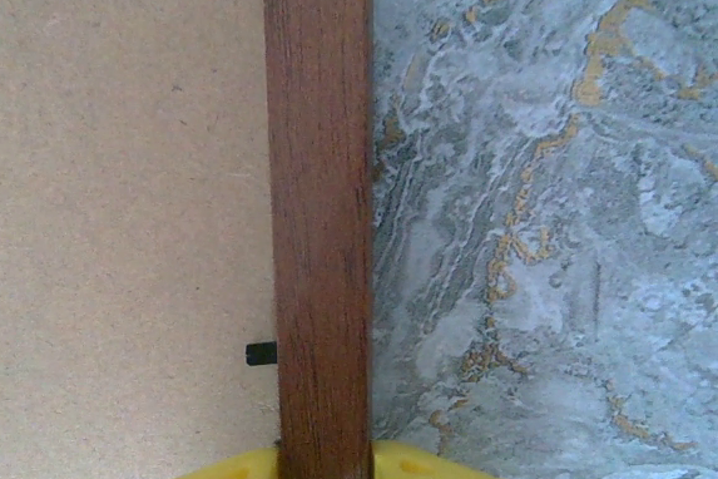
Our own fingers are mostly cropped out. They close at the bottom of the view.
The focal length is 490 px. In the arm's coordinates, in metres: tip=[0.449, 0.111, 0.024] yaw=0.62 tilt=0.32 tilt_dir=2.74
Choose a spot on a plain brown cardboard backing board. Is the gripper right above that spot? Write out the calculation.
Plain brown cardboard backing board: at (95, 250)
Going straight down, the gripper lands at: (324, 468)
Gap right in the picture ≈ -0.048 m
Gap up in the picture ≈ 0.041 m
Picture right, in the arm's axes = (cos(yaw), sin(yaw)) = (cos(0.62), sin(0.62)) = (0.814, 0.581)
Picture up, in the arm's axes = (-sin(yaw), cos(yaw)) = (-0.581, 0.814)
Move = gap right · picture right + gap up · picture up = -0.048 · (0.814, 0.581) + 0.041 · (-0.581, 0.814) = (-0.063, 0.005) m
Goal = tip + move = (0.449, 0.111) + (-0.063, 0.005) = (0.386, 0.116) m
Distance to move = √((-0.063)² + 0.005²) = 0.063 m
Lined up (within 0.02 m)? 0.063 ≥ 0.02, so no
